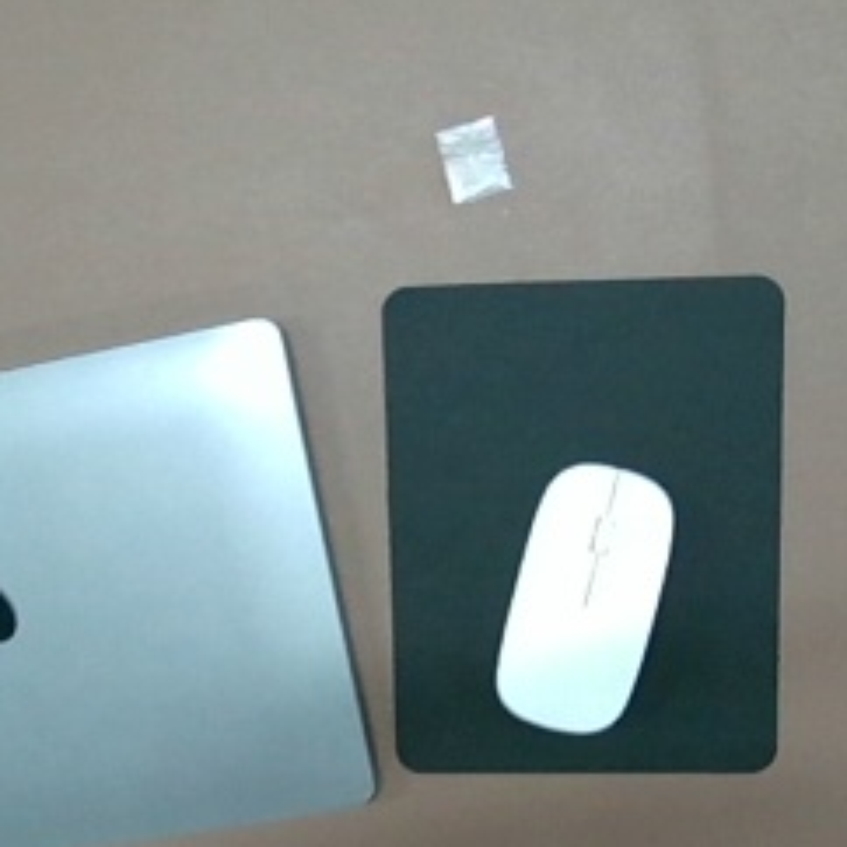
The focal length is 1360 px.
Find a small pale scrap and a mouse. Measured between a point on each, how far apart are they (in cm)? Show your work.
Small pale scrap: pixel (477, 162), depth ≈ 54.4 cm
Mouse: pixel (582, 596), depth ≈ 56.9 cm
Difference across the image ≈ 18.0 cm
Depth difference = 56.9 - 54.4 = 2.5 cm
Distance = √(difference across the image² + depth difference²) = √(18.0² + 2.5²) = 18.2 cm
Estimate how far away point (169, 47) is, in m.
0.546
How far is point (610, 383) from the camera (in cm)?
55.5
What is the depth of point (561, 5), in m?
0.529
